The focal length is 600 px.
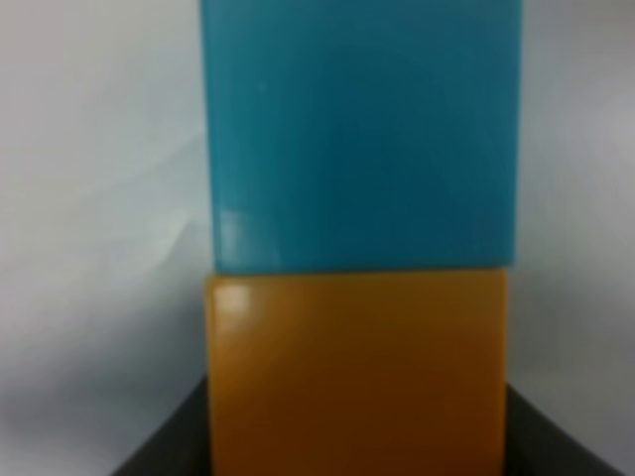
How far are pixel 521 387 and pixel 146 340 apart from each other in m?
0.084

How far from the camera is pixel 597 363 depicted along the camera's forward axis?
0.445 feet

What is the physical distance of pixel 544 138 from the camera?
12.8 cm

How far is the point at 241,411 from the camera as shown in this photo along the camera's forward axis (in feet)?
0.287

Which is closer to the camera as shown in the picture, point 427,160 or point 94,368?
point 427,160

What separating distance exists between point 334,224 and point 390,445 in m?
0.034

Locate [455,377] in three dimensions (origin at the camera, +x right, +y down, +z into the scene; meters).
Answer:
(0.020, 0.020, 0.087)

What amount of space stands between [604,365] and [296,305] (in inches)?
3.43

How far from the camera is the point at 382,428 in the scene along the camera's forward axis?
0.288ft

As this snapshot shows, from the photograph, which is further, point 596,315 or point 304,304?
point 596,315

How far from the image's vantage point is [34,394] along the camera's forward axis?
12.7 cm

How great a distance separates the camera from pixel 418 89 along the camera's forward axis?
3.25 inches

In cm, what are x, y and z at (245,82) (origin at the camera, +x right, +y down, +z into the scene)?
(-0.9, -2.2, 8.1)

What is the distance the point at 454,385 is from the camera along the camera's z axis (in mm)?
87

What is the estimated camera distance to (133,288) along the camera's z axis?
12.5 centimetres

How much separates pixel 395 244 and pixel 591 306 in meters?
0.072

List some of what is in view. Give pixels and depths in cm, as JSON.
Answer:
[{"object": "orange block", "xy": [357, 376], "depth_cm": 8.6}, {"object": "teal-blue block", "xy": [362, 130], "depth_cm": 8.3}]
